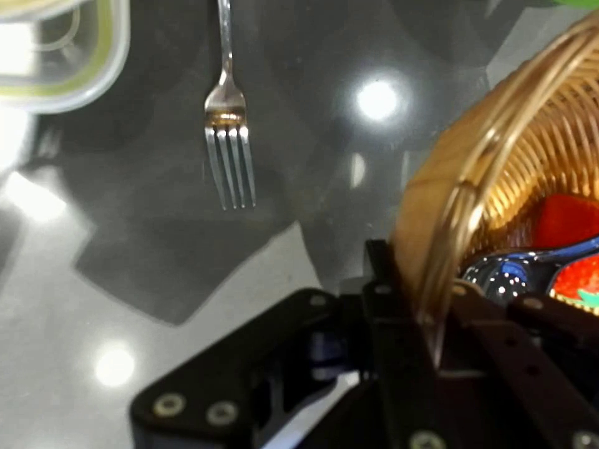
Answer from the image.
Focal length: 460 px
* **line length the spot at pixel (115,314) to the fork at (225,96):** 6 inches
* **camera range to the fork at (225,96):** 10 inches
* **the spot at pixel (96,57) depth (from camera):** 9 inches
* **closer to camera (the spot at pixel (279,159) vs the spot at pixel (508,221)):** the spot at pixel (508,221)
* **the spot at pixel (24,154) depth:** 9 inches
